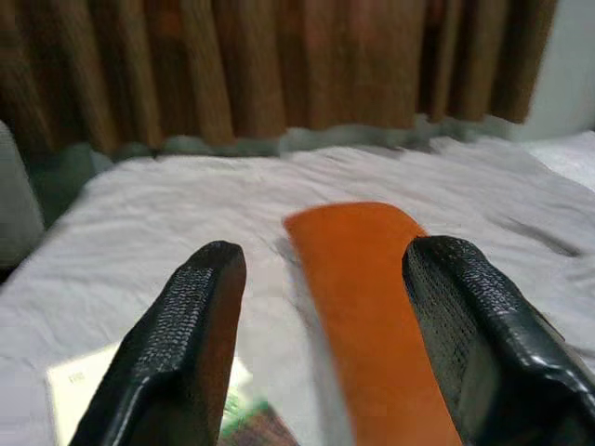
The range offset of point (278, 355) beyond point (274, 429) is 8.9 cm.
Point (513, 30) and point (286, 57) are 65.7 cm apart.
Checking point (425, 54) against point (444, 275), the farther from the camera turns out to be point (425, 54).
Point (204, 183) is at a depth of 98.0 cm.
